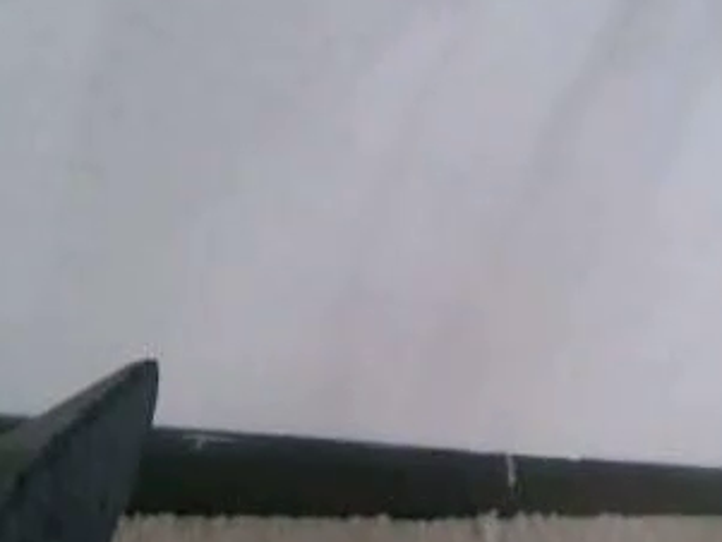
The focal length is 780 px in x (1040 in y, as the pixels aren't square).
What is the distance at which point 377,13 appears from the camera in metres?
0.289

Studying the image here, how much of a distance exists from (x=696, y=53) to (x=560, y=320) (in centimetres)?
14.6

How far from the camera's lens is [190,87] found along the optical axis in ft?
0.930

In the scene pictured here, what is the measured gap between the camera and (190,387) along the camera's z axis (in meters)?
0.393

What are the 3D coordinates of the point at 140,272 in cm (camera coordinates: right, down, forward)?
(-9.2, 0.1, 33.2)

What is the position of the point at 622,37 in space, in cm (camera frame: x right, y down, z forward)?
(11.3, -7.5, 33.5)

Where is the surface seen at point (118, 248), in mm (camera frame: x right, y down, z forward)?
(-96, -6, 319)

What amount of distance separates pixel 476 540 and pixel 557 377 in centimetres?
12.4

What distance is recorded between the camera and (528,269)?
417 millimetres

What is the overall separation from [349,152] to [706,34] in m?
0.169

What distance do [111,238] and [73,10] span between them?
3.13 inches

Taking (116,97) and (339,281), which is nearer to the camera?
(116,97)

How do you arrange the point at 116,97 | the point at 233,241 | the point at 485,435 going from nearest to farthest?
the point at 116,97, the point at 233,241, the point at 485,435

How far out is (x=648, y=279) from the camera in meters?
0.463

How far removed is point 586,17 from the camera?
1.059 ft

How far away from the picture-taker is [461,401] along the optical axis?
1.591 ft

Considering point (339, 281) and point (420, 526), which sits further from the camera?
point (420, 526)

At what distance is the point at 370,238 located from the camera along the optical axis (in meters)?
0.363

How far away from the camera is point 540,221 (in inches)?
15.53

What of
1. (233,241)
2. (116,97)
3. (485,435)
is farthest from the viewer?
(485,435)

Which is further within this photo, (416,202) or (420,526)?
(420,526)

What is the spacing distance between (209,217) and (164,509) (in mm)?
177

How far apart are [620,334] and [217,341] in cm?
26.3
